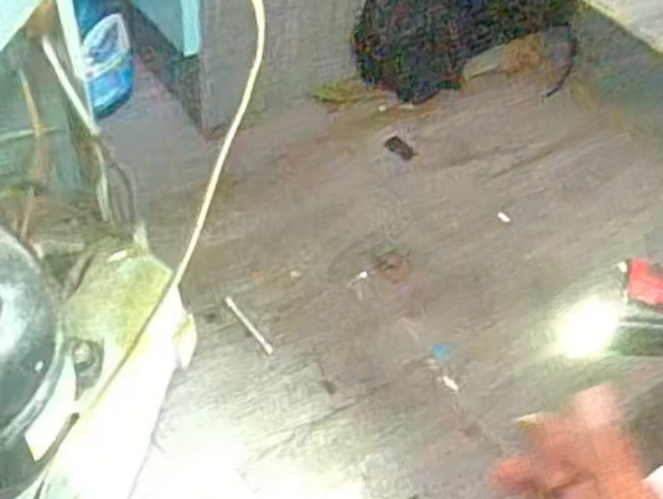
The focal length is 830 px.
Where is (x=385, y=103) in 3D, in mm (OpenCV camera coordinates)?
(62, -168, 976)

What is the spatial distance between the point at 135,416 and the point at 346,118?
46.7cm

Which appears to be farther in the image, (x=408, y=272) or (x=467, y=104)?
(x=467, y=104)

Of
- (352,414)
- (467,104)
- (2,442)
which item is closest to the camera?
(2,442)

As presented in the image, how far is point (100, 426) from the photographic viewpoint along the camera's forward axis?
586 millimetres

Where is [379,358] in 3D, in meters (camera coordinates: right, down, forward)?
(0.042, 0.096, 0.722)

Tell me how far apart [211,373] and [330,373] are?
10.1 cm

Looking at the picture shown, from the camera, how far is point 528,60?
0.966 m

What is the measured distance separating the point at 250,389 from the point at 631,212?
17.38 inches

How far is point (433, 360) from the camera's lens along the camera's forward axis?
0.715 metres

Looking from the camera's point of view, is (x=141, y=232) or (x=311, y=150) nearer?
(x=141, y=232)

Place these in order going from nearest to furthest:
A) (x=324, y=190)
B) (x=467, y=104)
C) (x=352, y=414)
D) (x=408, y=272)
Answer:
1. (x=352, y=414)
2. (x=408, y=272)
3. (x=324, y=190)
4. (x=467, y=104)

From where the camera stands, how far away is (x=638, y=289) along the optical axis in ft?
2.615

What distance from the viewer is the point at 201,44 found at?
0.829 m

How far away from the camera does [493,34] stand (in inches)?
37.90

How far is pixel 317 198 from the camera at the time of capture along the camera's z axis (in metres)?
0.867

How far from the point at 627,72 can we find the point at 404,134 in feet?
0.829

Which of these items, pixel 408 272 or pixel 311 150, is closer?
pixel 408 272

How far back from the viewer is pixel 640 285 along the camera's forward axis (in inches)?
31.49

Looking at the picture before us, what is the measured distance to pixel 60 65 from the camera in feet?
1.841

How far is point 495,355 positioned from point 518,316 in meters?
0.047

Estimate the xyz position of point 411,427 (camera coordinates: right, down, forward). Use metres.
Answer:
(0.065, 0.146, 0.674)

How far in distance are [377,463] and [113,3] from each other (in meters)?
0.546
